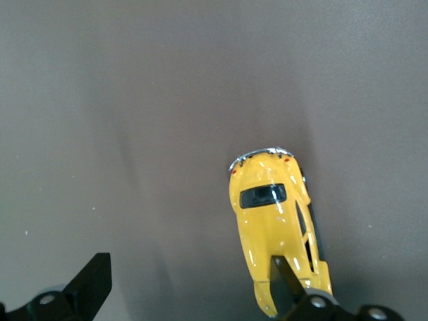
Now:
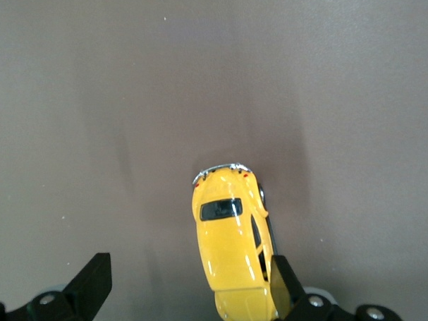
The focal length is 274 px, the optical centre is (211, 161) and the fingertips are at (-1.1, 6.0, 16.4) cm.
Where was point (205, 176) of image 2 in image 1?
[242, 162]
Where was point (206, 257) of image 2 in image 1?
[247, 247]
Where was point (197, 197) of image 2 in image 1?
[234, 184]
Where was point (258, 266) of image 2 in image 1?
[304, 255]
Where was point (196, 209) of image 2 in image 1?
[234, 196]
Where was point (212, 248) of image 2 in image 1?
[253, 237]
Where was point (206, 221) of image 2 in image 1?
[246, 209]
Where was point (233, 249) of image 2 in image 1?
[275, 238]
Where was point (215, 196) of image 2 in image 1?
[255, 182]
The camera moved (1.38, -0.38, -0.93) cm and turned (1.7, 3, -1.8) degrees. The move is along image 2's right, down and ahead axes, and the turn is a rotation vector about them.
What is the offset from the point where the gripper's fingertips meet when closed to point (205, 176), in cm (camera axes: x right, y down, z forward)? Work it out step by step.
Same point in image 1: (242, 162)
Lens distortion: small
Corrected for the turn = (242, 162) rotated by (-1.7, -3, 1.8) degrees = (227, 171)
Shift in x = 227 − 205 = 22 px
Pixels from centre = 227 − 211 = 16 px
Depth = (focal length × move right − pixels from centre × move ahead) ÷ shift = (274 × 1.38 − 16 × (-0.93)) ÷ 22 = (378.12 − (-14.88)) ÷ 22 = 393 ÷ 22 = 17.9 cm
Right of the camera = (x − centre x) × depth ÷ focal length = (205 − 211) × 17.9 ÷ 274 = -0.4 cm
Down from the camera = (y − centre y) × depth ÷ focal length = (176 − 161) × 17.9 ÷ 274 = 1.0 cm
From the fingertips = (right, down, depth) − fingertips = (-0.4, 1.0, 17.9) − (-1.1, 6.0, 16.4) = (0.7, -5.0, 1.5) cm
Would closing now pinch that exact spot? no
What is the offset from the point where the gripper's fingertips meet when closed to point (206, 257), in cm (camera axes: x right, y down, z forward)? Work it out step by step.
Same point in image 1: (247, 247)
Lens distortion: small
Corrected for the turn = (247, 247) rotated by (-1.7, -3, 1.8) degrees = (230, 256)
Shift in x = 230 − 206 = 24 px
Pixels from centre = 230 − 211 = 19 px
Depth = (focal length × move right − pixels from centre × move ahead) ÷ shift = (274 × 1.38 − 19 × (-0.93)) ÷ 24 = (378.12 − (-17.67)) ÷ 24 = 395.79 ÷ 24 = 16.5 cm
Right of the camera = (x − centre x) × depth ÷ focal length = (206 − 211) × 16.5 ÷ 274 = -0.3 cm
Down from the camera = (y − centre y) × depth ÷ focal length = (257 − 161) × 16.5 ÷ 274 = 5.8 cm
From the fingertips = (right, down, depth) − fingertips = (-0.3, 5.8, 16.5) − (-1.1, 6.0, 16.4) = (0.8, -0.2, 0.1) cm
Would closing now pinch that exact spot? yes
